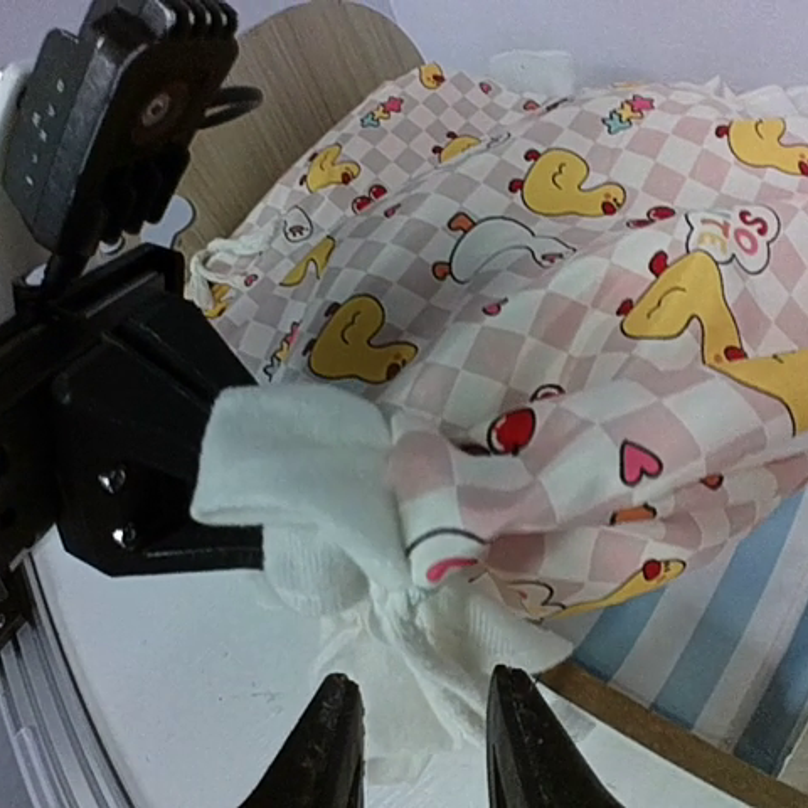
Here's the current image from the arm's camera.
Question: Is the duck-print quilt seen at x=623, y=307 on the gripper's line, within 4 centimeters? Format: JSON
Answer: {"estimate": false}

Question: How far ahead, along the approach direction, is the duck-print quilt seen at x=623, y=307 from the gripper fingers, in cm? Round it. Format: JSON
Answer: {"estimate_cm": 11}

